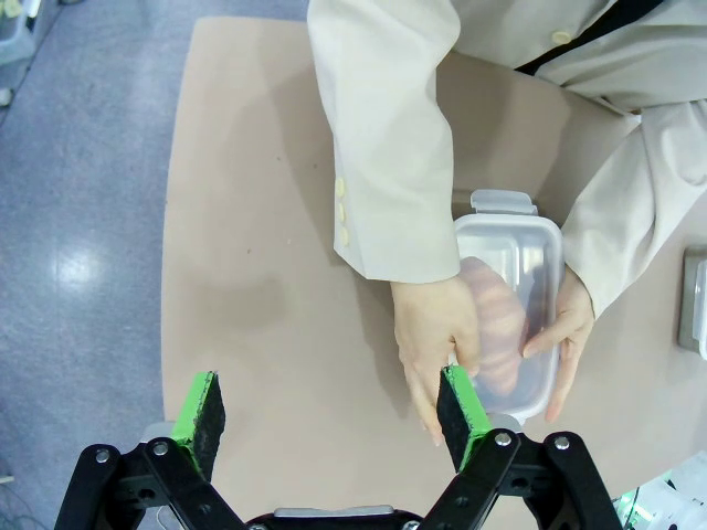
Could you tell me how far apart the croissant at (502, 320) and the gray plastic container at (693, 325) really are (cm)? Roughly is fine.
About 40 cm, straight-line.
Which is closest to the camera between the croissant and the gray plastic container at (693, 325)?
The croissant is the nearer one.
